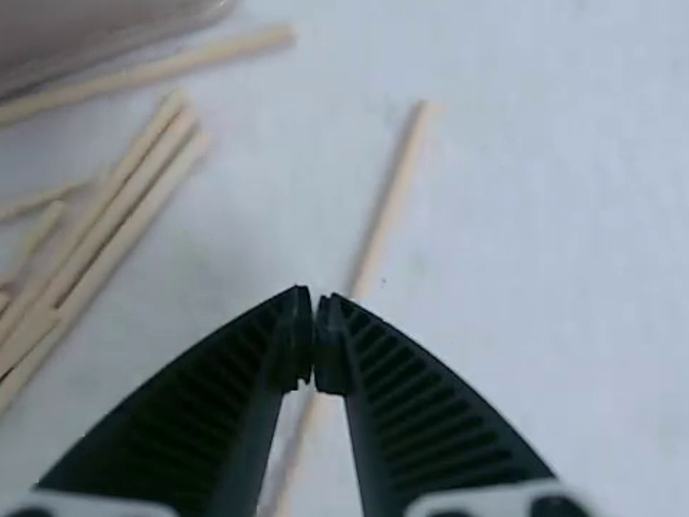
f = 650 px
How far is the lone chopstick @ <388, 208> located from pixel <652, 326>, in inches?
3.3 inches

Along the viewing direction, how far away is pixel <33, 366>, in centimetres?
21.0 centimetres

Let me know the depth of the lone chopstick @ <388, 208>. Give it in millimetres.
202 millimetres

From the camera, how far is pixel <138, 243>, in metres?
0.211 metres

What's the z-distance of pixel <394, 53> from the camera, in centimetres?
20.7 centimetres

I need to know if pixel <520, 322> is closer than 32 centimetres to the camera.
yep

